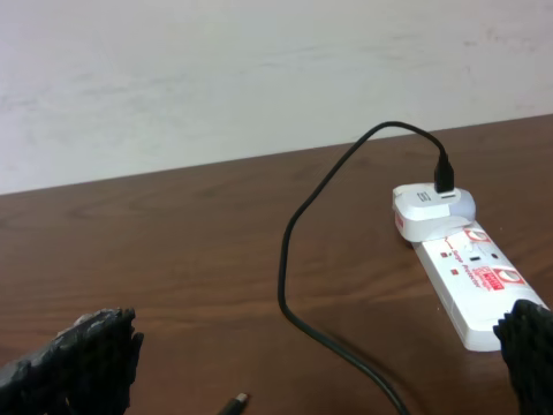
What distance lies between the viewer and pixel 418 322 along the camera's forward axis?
0.925ft

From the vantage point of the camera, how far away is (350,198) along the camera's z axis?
17.79 inches

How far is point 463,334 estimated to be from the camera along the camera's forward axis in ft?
0.829

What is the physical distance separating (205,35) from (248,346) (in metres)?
0.423

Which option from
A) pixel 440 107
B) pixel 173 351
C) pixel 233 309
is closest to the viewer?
pixel 173 351

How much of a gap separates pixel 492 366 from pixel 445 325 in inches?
1.66

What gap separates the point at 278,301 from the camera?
1.092 feet

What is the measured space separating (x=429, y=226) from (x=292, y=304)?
0.453 ft

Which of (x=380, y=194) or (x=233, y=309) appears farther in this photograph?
(x=380, y=194)

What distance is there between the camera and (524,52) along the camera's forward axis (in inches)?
20.55

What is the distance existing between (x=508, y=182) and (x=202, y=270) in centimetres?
36.1

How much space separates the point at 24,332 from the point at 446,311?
0.382 metres

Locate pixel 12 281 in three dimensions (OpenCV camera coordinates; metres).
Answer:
(-0.297, 0.084, 0.448)

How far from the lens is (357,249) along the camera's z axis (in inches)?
14.57

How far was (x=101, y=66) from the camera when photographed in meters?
0.553

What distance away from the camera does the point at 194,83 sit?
1.841 ft

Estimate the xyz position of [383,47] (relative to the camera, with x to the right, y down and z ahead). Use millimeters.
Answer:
(155, -231, 526)

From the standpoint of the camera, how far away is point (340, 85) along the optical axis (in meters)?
0.555

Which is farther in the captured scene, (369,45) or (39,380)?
(369,45)

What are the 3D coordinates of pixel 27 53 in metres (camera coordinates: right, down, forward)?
(-0.345, -0.214, 0.548)

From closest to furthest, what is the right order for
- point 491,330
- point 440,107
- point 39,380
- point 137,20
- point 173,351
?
point 39,380 < point 491,330 < point 173,351 < point 137,20 < point 440,107

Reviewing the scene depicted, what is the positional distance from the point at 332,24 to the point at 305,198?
251 millimetres

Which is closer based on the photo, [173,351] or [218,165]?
[173,351]
